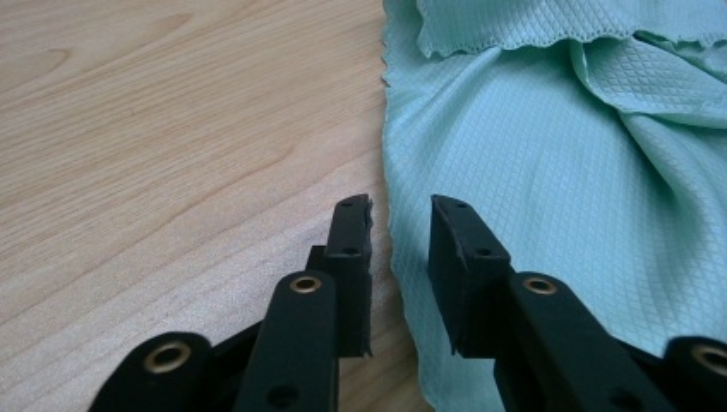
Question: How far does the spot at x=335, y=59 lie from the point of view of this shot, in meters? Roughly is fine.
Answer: The spot at x=335, y=59 sits about 0.16 m away.

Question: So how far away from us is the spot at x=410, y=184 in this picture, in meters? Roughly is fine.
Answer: Its depth is about 0.11 m.

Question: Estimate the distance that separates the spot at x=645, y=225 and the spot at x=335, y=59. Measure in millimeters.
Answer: I get 129 mm.

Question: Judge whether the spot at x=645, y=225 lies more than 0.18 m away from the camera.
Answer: No

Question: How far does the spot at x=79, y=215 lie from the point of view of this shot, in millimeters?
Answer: About 113 mm.

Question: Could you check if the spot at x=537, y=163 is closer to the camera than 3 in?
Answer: No

